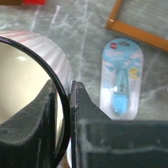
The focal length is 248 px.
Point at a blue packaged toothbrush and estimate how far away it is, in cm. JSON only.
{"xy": [122, 77], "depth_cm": 46.0}
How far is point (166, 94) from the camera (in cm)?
46.5
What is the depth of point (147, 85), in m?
0.470
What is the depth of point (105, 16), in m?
0.516
